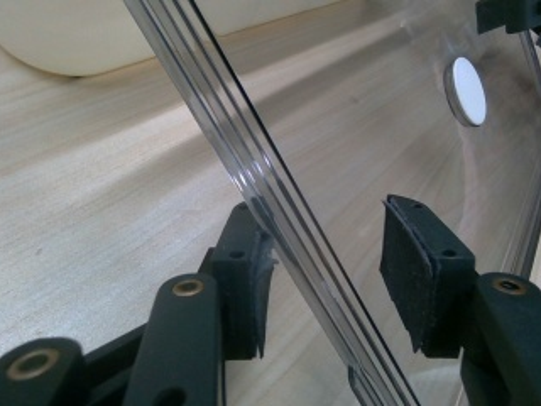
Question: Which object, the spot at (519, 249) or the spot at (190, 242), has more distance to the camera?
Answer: the spot at (519, 249)

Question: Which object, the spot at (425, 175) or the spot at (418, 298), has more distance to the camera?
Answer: the spot at (425, 175)

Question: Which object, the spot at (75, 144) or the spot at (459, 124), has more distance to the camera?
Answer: the spot at (459, 124)

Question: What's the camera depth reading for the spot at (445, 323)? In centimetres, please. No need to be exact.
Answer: about 7 cm

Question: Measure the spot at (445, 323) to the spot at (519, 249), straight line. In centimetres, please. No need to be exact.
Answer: about 18 cm

